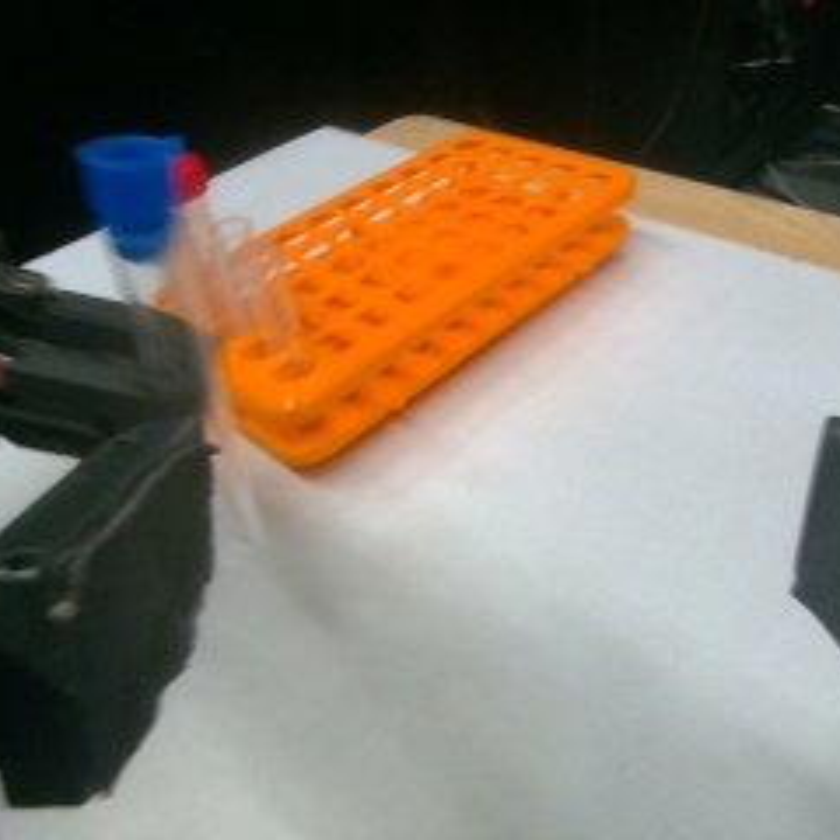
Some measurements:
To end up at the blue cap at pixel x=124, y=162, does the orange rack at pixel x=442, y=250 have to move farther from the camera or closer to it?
closer
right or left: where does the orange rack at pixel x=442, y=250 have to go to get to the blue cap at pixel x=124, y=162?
left
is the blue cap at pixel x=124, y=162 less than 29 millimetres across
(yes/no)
Yes.
